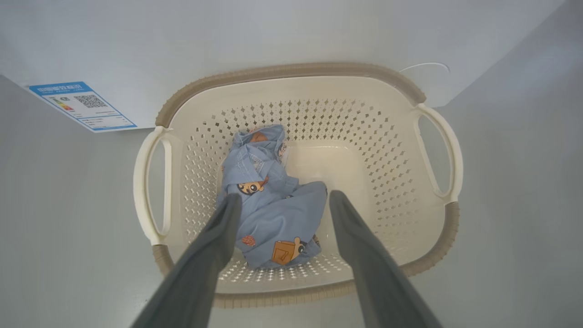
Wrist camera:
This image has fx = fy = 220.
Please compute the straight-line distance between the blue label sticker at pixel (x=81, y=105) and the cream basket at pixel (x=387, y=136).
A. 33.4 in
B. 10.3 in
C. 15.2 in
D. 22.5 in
C.
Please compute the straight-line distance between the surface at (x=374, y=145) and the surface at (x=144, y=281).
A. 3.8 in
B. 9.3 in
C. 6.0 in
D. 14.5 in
D.
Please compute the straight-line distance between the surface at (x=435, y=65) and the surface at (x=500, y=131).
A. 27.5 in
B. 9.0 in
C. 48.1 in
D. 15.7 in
B.
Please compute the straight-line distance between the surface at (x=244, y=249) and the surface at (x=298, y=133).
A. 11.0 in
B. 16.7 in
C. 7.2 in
C.
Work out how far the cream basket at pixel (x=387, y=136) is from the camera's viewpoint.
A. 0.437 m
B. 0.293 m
B.
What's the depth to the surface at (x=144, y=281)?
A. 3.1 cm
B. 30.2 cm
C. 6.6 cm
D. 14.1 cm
B.
